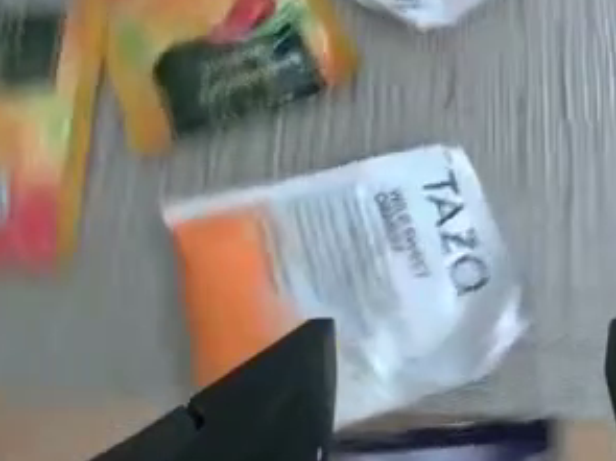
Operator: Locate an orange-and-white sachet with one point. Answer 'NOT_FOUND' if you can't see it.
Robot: (345, 280)
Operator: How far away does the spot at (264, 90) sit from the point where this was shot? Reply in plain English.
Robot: The spot at (264, 90) sits about 19.5 cm away.
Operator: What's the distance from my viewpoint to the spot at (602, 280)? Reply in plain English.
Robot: Maybe 17.3 cm.
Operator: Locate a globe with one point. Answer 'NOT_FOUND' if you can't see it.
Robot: NOT_FOUND
